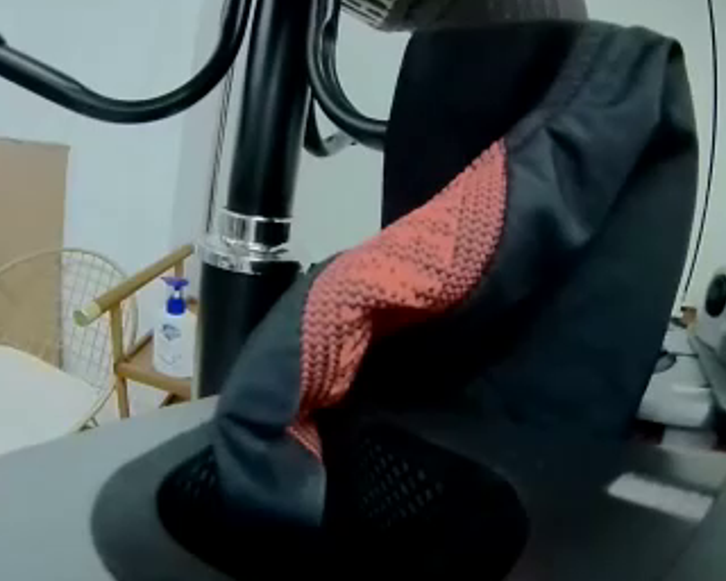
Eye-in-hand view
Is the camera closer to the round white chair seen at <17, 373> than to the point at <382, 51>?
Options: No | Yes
Yes
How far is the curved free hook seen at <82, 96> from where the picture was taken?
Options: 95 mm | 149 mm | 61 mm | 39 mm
95 mm
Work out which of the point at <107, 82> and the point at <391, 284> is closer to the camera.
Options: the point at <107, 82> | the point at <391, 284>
the point at <391, 284>
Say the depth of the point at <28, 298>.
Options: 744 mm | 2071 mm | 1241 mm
744 mm
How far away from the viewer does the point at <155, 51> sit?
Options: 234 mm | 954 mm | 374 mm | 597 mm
597 mm
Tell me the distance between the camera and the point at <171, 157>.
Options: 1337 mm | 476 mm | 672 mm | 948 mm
672 mm
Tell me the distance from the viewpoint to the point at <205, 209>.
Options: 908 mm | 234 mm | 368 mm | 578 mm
908 mm
